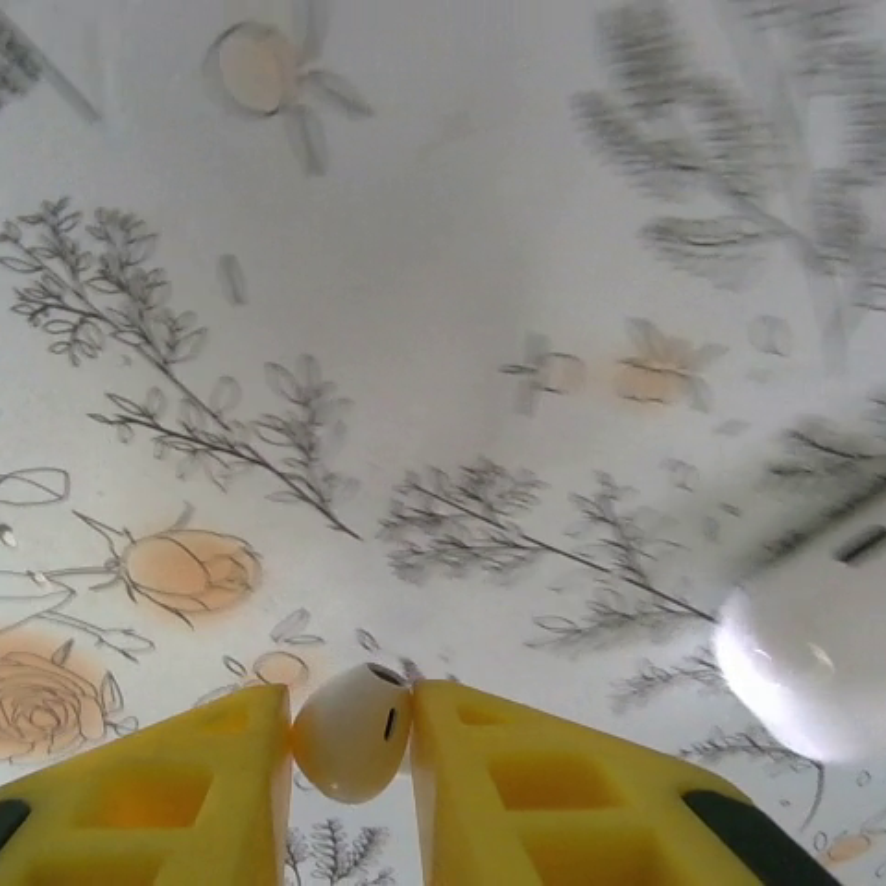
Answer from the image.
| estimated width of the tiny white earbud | 18 mm |
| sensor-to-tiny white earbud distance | 92 mm |
